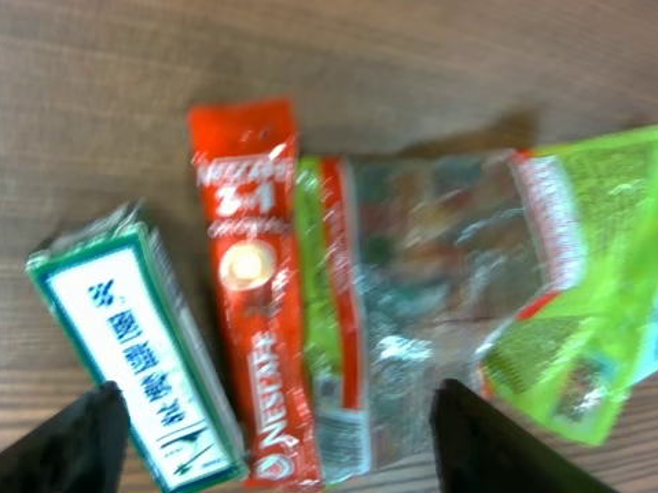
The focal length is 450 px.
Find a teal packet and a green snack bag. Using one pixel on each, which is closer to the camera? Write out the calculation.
Teal packet: pixel (99, 271), depth ~ 11.7 cm
Green snack bag: pixel (606, 186), depth ~ 16.0 cm
Comparison: 11.7 < 16.0
Closer to the camera: teal packet
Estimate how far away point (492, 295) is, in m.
0.15
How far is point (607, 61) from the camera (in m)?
0.19
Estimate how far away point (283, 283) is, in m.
0.15
